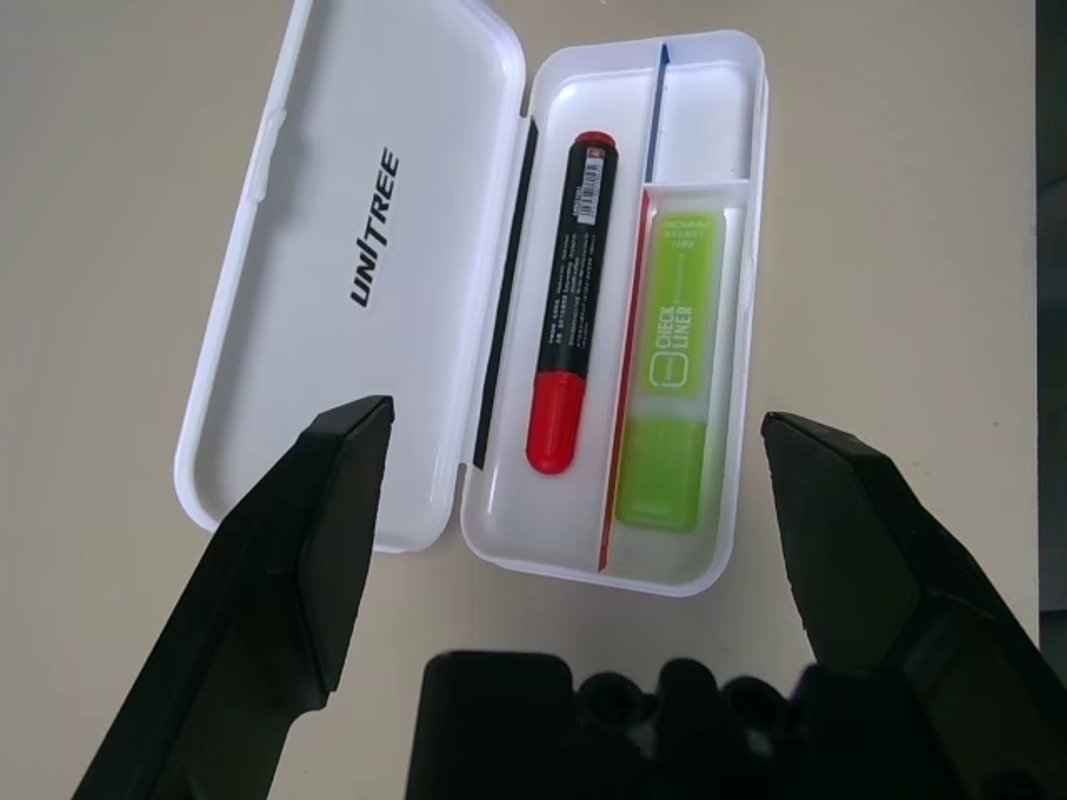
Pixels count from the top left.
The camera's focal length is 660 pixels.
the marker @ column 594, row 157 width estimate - 1.7 cm
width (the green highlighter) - 2.5 cm
